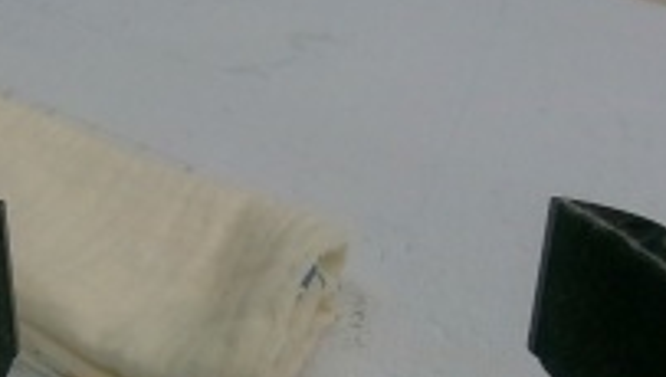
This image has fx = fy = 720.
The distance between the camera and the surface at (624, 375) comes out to 0.09 m.
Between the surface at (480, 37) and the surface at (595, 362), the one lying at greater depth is the surface at (480, 37).
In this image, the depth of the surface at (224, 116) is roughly 0.27 m.
